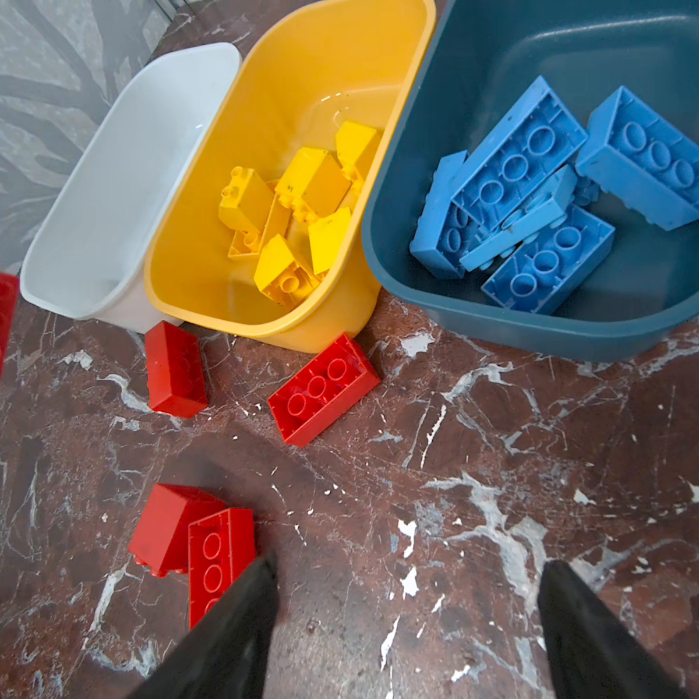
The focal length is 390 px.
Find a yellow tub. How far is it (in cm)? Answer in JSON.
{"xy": [329, 69], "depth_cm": 33.2}
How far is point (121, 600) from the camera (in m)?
0.27
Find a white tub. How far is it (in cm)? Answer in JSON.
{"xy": [81, 270], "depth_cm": 37.1}
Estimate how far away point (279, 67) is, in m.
0.32
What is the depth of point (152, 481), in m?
0.29
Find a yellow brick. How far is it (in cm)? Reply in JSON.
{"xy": [248, 195], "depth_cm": 28.2}
